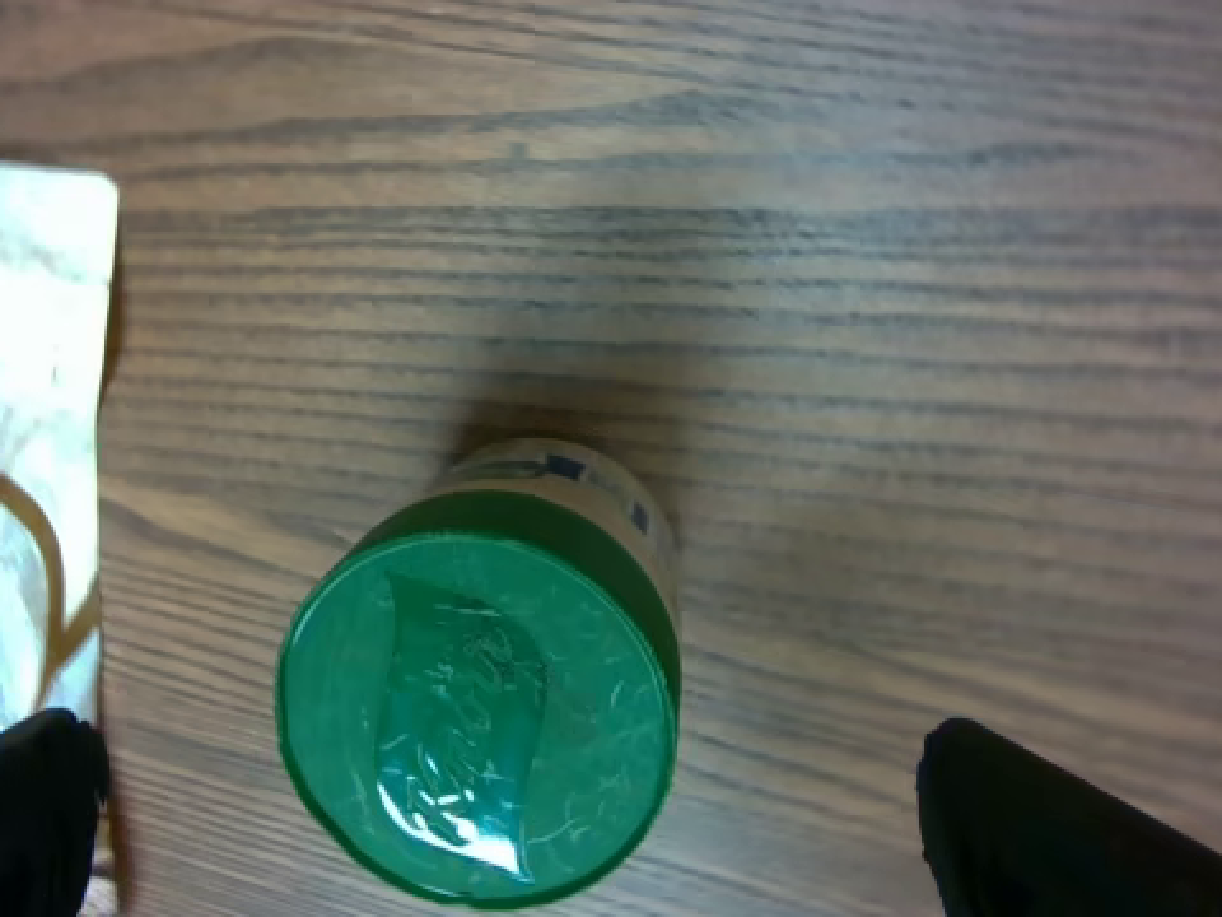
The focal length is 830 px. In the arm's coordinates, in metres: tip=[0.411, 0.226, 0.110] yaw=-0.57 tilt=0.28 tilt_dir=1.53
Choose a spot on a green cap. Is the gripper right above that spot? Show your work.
Green cap: at (479, 663)
Where the gripper would land: (554, 655)
Offset right in the image ≈ -0.011 m
Offset up in the image ≈ -0.001 m
Image right, in the arm's axes = (cos(yaw), sin(yaw)) = (cos(-0.57), sin(-0.57)) = (0.842, -0.540)
Image up, in the arm's axes = (-sin(yaw), cos(yaw)) = (0.540, 0.842)
Move = offset right × image right + offset up × image up = -0.011 × (0.842, -0.540) + (-0.001) × (0.540, 0.842) = (-0.010, 0.005) m
Goal = tip + move = (0.411, 0.226) + (-0.010, 0.005) = (0.401, 0.231) m
Length of the move = √((-0.010)² + 0.005²) = 0.011 m
Lined up (within 0.02 m)? 0.011 < 0.02, so yes
